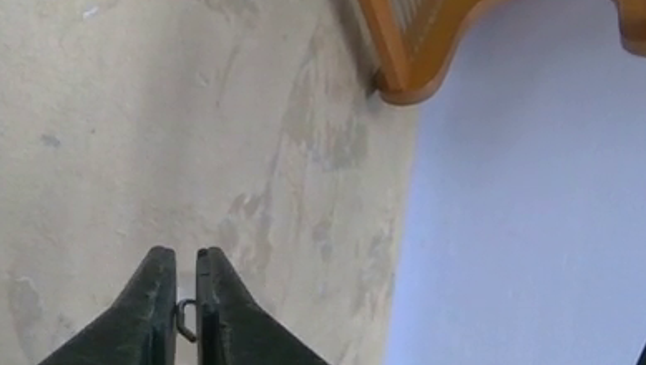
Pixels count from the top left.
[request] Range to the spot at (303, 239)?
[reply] approx. 0.424 meters
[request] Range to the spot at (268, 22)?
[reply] approx. 0.377 meters
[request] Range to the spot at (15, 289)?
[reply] approx. 0.249 meters
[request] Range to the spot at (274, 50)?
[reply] approx. 0.383 meters
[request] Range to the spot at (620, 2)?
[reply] approx. 0.453 meters
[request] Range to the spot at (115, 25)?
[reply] approx. 0.283 meters
